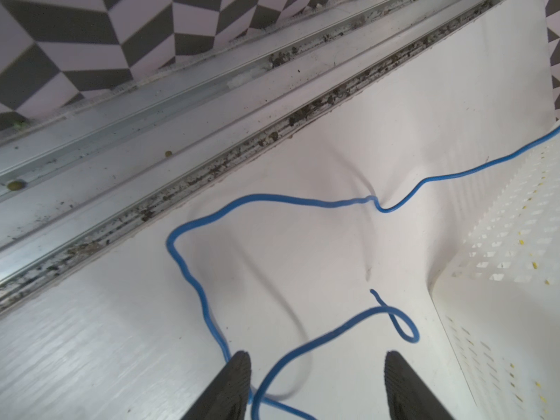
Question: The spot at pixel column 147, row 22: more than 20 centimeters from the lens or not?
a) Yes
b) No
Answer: b) No

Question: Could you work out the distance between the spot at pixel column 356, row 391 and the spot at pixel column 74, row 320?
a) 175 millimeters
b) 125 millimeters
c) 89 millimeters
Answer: a) 175 millimeters

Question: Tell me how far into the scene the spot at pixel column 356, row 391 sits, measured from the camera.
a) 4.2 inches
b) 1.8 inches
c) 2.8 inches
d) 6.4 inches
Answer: d) 6.4 inches

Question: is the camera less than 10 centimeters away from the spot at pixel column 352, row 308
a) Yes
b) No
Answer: b) No

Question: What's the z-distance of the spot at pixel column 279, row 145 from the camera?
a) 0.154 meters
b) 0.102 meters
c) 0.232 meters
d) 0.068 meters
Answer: a) 0.154 meters

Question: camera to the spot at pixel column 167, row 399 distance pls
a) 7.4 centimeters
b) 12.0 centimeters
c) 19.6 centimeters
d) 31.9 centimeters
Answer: b) 12.0 centimeters

